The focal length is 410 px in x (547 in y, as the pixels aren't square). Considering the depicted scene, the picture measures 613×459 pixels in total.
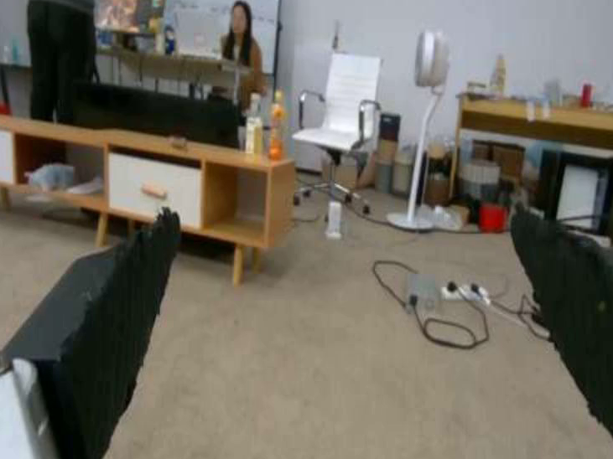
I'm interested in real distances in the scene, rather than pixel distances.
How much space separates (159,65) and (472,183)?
2.763 meters

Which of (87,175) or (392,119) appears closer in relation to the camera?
(87,175)

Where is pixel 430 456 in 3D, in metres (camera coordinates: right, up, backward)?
(0.300, -0.411, -0.981)

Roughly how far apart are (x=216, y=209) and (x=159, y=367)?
0.739 metres

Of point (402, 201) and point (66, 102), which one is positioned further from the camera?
point (402, 201)

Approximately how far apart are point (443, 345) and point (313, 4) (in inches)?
166.88

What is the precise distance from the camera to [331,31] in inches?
194.54

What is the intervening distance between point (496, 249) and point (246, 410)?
226.3 centimetres

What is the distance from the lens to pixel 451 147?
3.906 m

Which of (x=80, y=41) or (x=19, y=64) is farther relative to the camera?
(x=19, y=64)

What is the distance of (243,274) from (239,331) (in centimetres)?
46.9

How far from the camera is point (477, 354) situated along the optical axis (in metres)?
1.458

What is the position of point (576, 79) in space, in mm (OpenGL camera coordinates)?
(2858, 1189, -4237)

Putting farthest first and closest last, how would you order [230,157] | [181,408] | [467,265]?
[467,265], [230,157], [181,408]

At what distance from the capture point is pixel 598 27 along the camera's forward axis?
4.112 m

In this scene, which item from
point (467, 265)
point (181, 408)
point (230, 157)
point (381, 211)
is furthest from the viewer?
point (381, 211)

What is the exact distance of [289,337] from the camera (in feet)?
4.583

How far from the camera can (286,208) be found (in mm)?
1822

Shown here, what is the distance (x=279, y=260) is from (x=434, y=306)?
762mm

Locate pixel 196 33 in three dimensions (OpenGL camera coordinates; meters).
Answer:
(-0.833, 1.120, -3.126)

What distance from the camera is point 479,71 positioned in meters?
4.496

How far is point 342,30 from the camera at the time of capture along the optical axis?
16.058ft

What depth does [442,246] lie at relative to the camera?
8.704 feet
